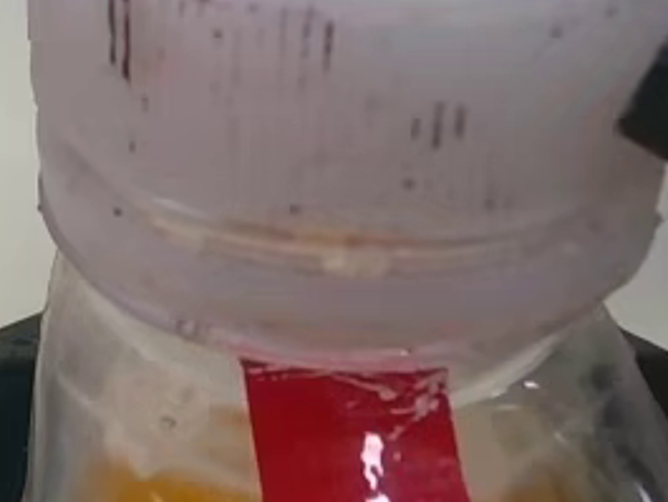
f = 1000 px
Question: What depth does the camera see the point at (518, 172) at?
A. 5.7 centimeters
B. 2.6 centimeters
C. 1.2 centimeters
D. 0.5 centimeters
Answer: A

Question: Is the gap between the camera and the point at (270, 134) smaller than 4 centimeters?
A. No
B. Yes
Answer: A

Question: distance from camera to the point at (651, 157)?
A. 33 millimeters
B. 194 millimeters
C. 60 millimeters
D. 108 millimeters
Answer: C

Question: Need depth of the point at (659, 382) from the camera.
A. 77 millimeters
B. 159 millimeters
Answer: A

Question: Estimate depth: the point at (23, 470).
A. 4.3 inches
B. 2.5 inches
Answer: B

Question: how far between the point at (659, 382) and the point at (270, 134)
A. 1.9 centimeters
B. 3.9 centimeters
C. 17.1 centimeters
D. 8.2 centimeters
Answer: B

